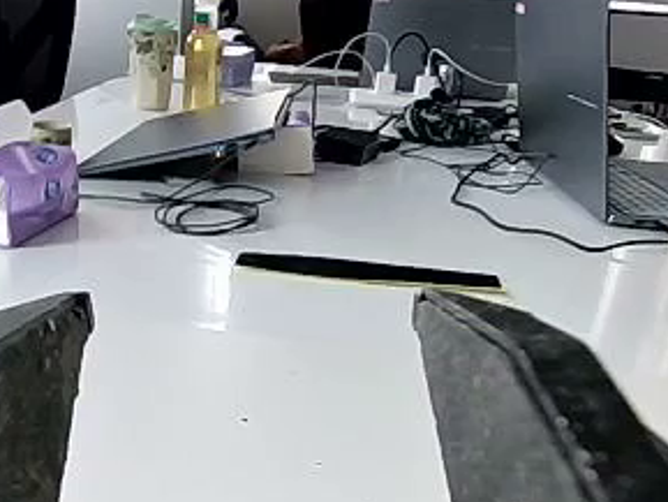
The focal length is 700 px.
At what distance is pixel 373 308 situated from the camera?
52.3 cm

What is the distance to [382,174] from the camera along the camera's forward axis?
2.955 ft

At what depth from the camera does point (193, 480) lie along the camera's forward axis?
1.045 ft

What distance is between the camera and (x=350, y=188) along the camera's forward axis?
828 mm

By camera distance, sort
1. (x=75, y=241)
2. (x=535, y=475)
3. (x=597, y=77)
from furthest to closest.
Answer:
1. (x=597, y=77)
2. (x=75, y=241)
3. (x=535, y=475)

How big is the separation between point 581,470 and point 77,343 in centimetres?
6.5

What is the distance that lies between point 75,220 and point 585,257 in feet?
1.54

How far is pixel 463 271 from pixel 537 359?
54.1 cm

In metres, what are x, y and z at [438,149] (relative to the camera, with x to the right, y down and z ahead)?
(0.148, -0.148, 1.060)

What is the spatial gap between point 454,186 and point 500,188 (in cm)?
5.4

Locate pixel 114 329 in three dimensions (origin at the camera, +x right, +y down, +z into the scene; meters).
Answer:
(-0.143, 0.052, 0.442)

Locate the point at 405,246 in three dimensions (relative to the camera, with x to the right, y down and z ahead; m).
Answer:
(0.064, -0.004, 0.660)

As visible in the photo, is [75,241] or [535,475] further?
[75,241]

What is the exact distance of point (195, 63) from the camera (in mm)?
1105

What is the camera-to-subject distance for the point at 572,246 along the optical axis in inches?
27.84

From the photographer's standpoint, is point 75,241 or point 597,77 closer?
point 75,241

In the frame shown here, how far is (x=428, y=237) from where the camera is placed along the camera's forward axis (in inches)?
27.09

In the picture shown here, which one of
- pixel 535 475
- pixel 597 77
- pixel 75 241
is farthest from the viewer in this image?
pixel 597 77

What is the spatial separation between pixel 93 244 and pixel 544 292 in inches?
14.67

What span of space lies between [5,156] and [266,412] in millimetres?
366

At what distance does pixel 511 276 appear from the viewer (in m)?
0.62

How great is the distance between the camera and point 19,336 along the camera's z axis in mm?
74
